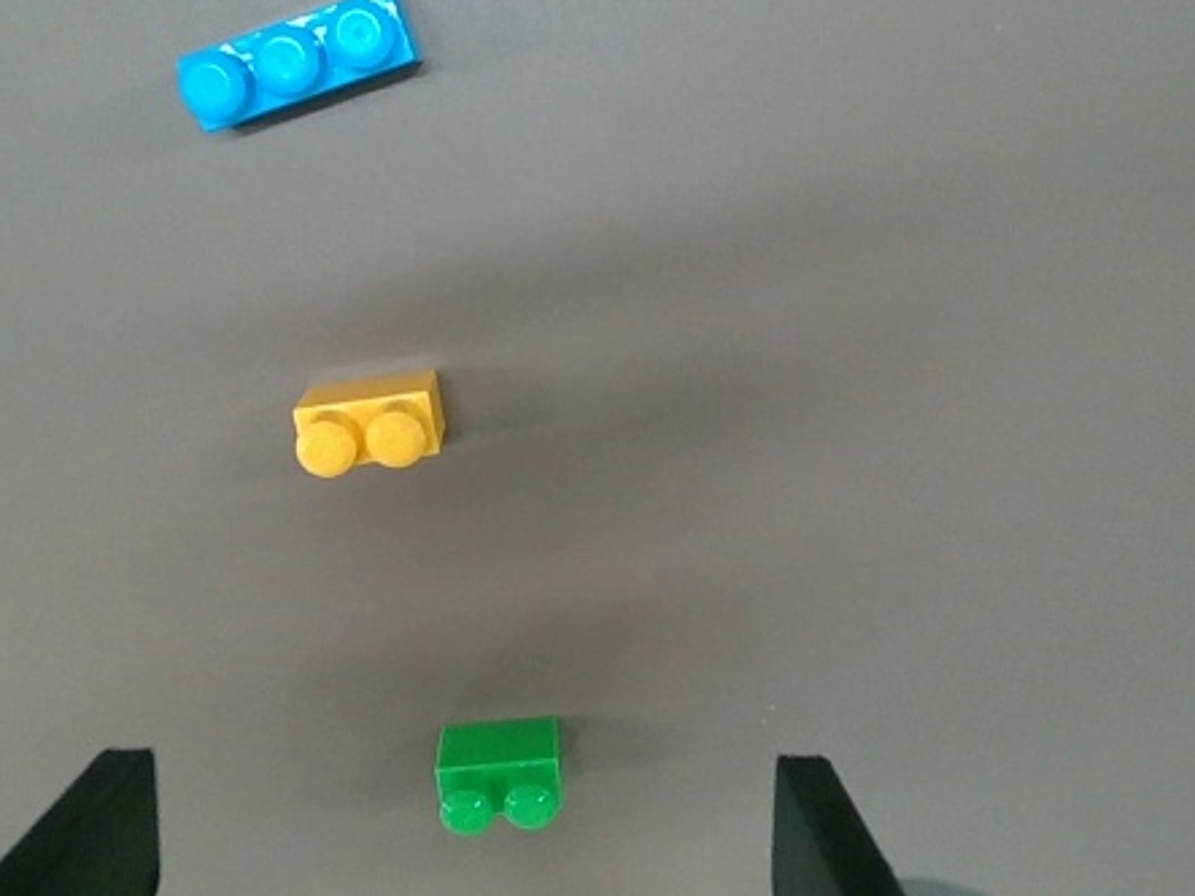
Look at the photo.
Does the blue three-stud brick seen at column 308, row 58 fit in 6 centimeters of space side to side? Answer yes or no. Yes
